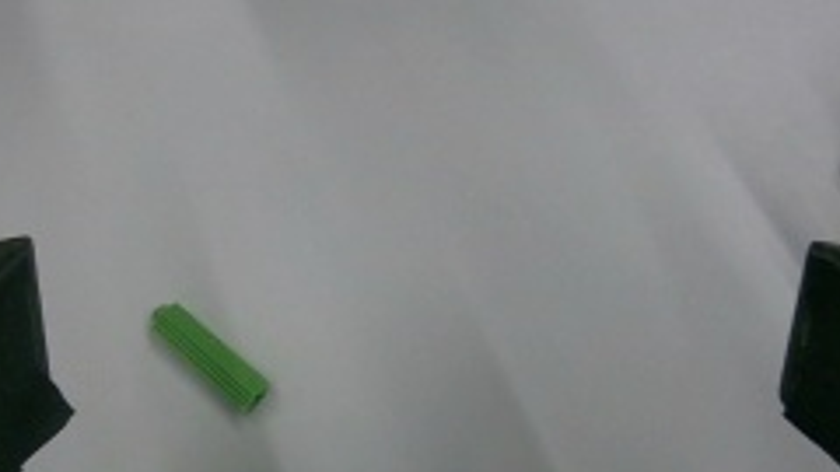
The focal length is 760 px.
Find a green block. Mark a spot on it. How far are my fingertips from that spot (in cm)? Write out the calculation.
Where the fingertips would meet: at (408, 263), depth ≈ 11.2 cm
Green block: at (211, 358), depth ≈ 13.5 cm
Forward = object depth - fingertip depth = 13.5 - 11.2 = 2.3 cm
Right of the fingertips ≈ -3.3 cm
Down from the fingertips ≈ 1.8 cm
Total distance = √(forward² + right² + down²) = √(2.3² + (-3.3)² + 1.8²) = 4.4 cm
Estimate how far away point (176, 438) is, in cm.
13.4
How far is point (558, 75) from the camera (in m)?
0.170
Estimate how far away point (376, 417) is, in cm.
13.6
